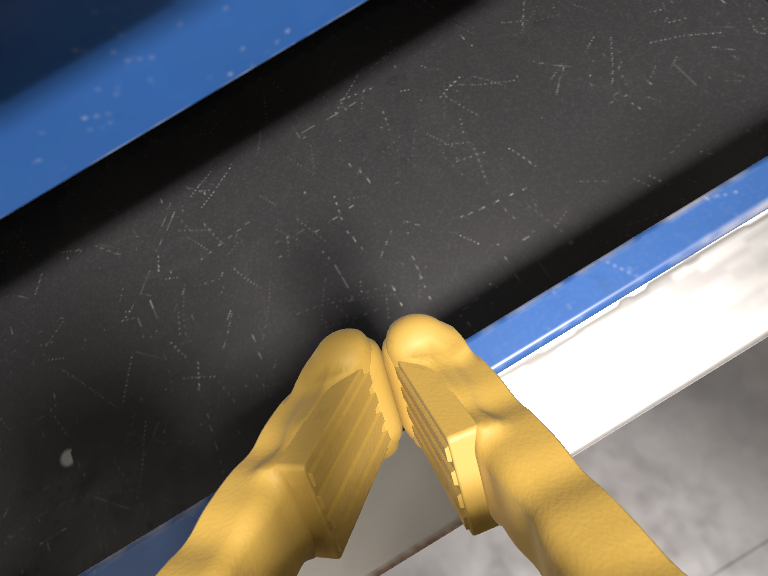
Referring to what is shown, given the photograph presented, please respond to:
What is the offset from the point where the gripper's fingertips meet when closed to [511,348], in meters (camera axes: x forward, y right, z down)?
(0.062, 0.041, 0.001)

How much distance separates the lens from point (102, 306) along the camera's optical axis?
0.367m

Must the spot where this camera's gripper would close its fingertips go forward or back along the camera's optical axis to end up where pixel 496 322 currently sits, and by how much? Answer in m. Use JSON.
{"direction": "forward", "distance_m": 0.067}

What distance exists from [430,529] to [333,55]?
325 mm

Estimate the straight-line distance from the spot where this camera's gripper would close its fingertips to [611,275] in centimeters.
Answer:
10.2

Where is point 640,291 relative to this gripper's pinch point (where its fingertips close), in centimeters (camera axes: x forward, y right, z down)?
(6.3, 8.5, -1.8)

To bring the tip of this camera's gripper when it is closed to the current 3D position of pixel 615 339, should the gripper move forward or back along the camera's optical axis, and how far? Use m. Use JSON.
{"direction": "forward", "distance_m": 0.059}

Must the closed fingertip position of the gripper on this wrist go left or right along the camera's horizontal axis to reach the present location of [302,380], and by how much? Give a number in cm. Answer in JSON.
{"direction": "left", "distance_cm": 1.9}

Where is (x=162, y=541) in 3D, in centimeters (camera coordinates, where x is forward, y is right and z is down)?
(19.6, -7.4, 8.5)

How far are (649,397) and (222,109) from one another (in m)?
0.334

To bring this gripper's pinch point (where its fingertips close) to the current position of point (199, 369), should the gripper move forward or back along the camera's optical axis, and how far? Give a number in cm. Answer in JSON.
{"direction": "forward", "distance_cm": 20.5}

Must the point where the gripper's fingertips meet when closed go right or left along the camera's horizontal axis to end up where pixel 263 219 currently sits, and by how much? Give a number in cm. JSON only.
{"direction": "left", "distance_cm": 7.8}

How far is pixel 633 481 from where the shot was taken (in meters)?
0.788

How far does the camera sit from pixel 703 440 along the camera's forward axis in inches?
31.08

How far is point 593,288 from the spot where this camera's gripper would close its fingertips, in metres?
0.096

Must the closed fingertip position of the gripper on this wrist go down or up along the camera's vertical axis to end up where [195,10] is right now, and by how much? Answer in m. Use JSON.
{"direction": "up", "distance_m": 0.124}

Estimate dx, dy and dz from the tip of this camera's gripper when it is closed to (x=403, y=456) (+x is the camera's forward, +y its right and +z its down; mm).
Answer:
(59, 4, 36)

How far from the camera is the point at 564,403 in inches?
7.46

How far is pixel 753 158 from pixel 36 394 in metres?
0.436

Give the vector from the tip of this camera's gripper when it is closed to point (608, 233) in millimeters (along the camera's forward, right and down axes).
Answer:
(187, 121, -50)
